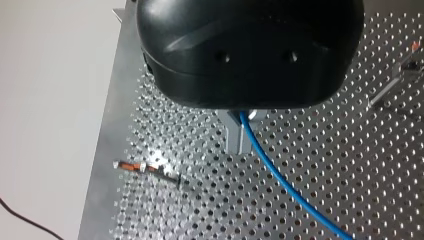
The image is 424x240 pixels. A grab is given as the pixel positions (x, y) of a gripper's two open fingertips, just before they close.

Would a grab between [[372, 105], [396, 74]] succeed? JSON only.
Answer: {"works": true}

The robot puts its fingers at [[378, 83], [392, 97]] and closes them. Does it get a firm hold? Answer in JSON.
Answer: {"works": true}

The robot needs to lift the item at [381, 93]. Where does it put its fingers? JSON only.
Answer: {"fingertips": [[374, 84], [394, 97]]}

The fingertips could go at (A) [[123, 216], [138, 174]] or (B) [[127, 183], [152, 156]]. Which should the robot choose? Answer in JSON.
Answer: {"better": "B", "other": "finger_hits_object"}

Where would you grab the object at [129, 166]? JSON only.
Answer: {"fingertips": [[136, 183], [141, 155]]}

